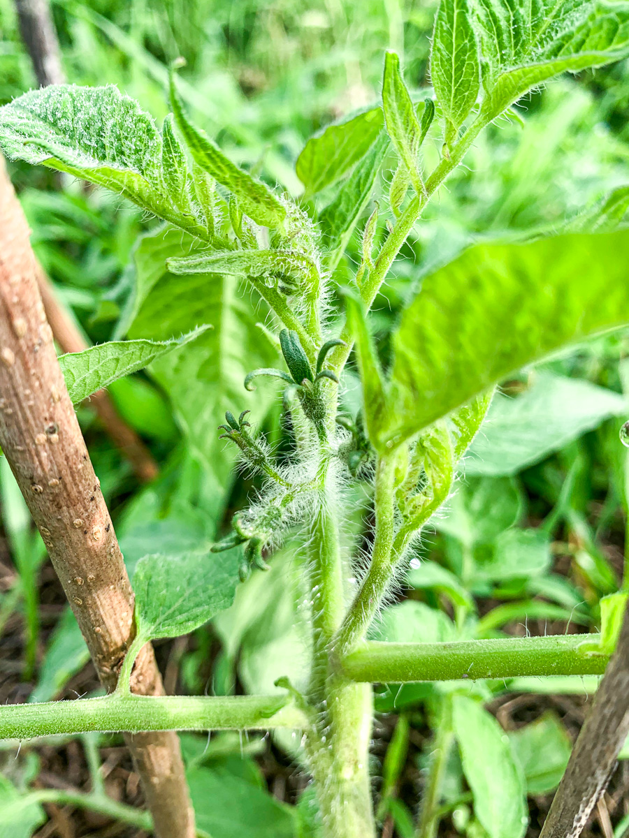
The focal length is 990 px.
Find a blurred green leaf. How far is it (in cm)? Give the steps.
Position in the image: (114, 361)
Endpoints: (66, 380), (210, 327)
Apparent size = √((210 − 66)² + (380 − 327)²) = 153 px
Real size ≈ 2.6 cm
Depth = focal length × real size ÷ apparent size = 990 × 2.6 ÷ 153 = 16.8 cm
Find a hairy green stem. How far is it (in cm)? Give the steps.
Position in the image: (473, 659)
Endpoints: (340, 665), (604, 654)
Apparent size = √((604 − 340)² + (665 − 654)²) = 264 px
Real size ≈ 4.4 cm
Depth = focal length × real size ÷ apparent size = 990 × 4.4 ÷ 264 = 16.5 cm
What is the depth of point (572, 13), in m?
0.16
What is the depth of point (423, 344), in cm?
13.0
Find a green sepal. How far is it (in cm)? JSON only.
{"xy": [295, 356], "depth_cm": 15.7}
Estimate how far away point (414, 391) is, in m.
0.13
